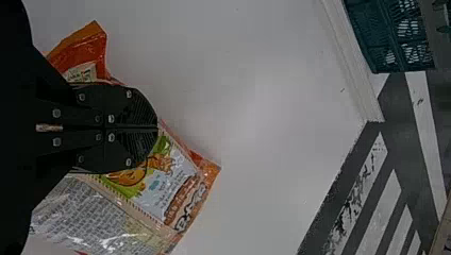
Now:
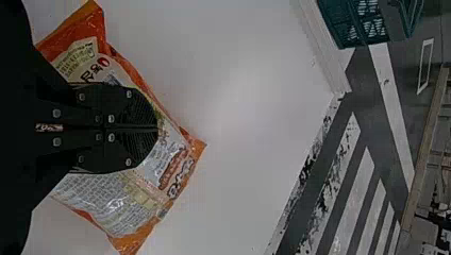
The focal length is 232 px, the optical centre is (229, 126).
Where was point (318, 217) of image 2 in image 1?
[335, 240]
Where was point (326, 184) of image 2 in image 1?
[345, 206]
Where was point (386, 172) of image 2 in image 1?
[414, 197]
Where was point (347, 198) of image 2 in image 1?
[368, 222]
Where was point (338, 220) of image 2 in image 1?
[357, 245]
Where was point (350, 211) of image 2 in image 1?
[370, 237]
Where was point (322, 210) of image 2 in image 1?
[340, 234]
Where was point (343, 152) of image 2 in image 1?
[366, 173]
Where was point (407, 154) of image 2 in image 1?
[440, 180]
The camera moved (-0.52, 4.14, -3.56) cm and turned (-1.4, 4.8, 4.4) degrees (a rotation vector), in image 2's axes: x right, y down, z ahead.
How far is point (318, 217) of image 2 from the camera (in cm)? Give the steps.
Match in image 1: (335, 240)
Lens distortion: small
Corrected for the turn = (335, 240) rotated by (1.4, -4.8, -4.4) degrees = (319, 222)
Shift in y = 222 − 217 = 5 px, too small to triangulate
Depth ≈ 232.2 cm
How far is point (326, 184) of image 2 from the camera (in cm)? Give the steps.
Match in image 1: (345, 206)
Lens distortion: small
Corrected for the turn = (345, 206) rotated by (1.4, -4.8, -4.4) degrees = (326, 189)
Shift in y = 189 − 184 = 5 px, too small to triangulate
Depth ≈ 236.1 cm
